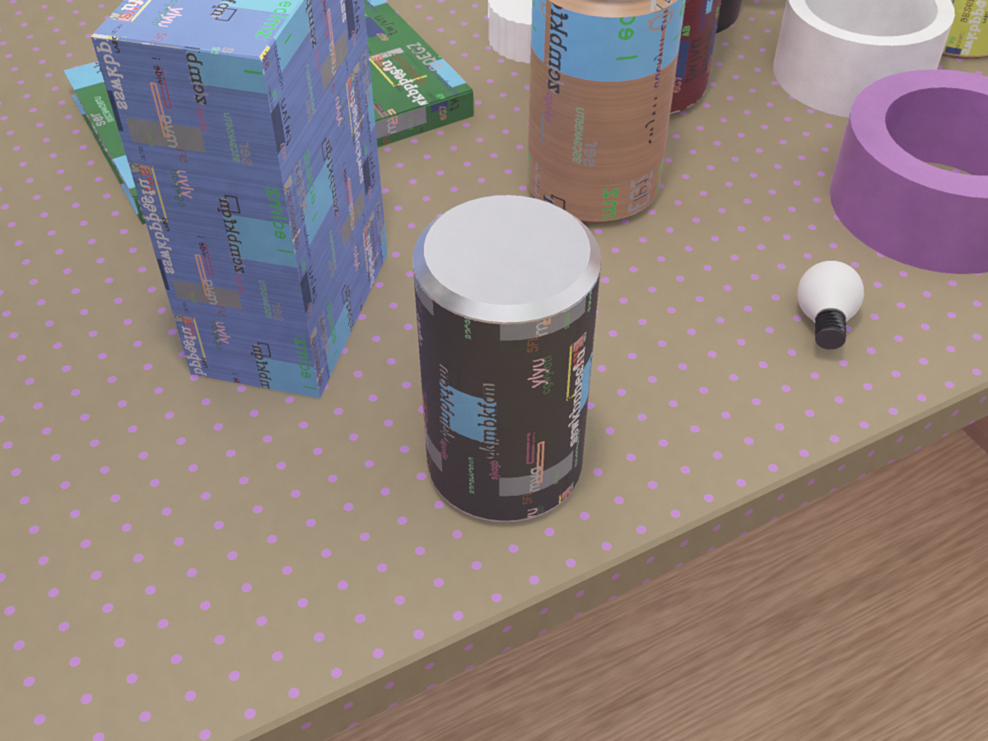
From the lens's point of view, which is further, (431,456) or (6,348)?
(6,348)

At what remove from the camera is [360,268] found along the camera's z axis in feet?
1.729

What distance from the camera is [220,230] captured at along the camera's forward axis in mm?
439

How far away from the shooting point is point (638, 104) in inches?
20.86

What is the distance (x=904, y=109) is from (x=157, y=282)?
0.399 metres

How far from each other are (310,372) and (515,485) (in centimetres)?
11.4

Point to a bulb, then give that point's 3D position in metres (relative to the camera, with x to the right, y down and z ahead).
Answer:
(830, 300), at (0.155, -0.032, 0.512)

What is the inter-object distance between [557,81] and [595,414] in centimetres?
16.0

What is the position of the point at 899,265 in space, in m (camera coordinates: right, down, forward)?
(0.205, -0.053, 0.564)

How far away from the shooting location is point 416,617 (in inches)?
16.81

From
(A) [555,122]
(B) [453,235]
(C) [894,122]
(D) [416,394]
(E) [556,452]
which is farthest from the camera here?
(C) [894,122]

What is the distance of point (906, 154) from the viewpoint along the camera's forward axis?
54.7 centimetres

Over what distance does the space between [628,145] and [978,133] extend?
7.95 inches

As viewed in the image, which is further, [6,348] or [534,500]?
[6,348]

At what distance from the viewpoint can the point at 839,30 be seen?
24.65 inches

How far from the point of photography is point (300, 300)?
45.7 centimetres

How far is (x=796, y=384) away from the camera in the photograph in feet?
1.668

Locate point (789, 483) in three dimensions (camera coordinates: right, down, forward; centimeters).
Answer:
(12.6, 4.8, 47.4)
